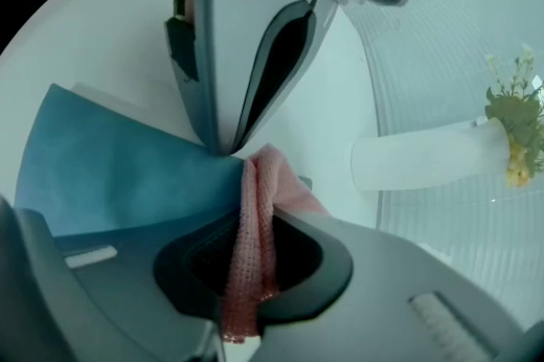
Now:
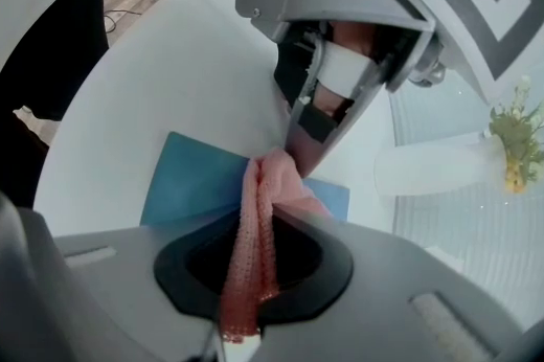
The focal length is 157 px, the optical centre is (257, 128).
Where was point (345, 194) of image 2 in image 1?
[307, 186]
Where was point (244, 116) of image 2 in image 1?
[150, 75]
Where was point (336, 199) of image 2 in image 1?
hidden
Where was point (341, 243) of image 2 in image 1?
on the gripper
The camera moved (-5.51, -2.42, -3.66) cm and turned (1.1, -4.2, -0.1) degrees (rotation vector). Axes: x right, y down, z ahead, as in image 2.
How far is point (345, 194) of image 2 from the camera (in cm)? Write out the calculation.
Same point in image 1: (307, 186)
Lens distortion: too large to triangulate
Depth ≈ 19.0 cm
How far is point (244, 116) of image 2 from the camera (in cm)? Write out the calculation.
Same point in image 1: (150, 75)
Lens distortion: too large to triangulate
Depth ≈ 13.6 cm
